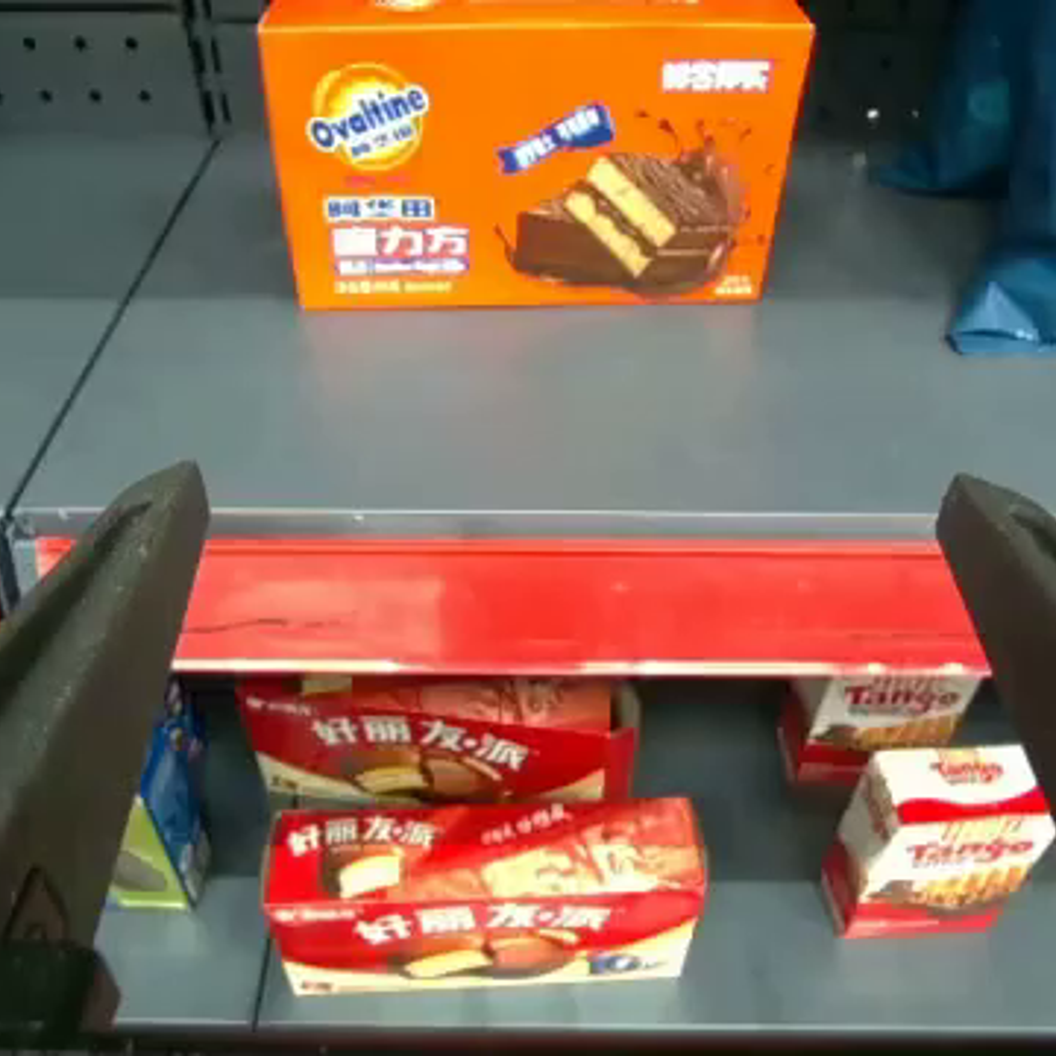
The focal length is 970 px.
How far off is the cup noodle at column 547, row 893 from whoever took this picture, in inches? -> around 19.7in
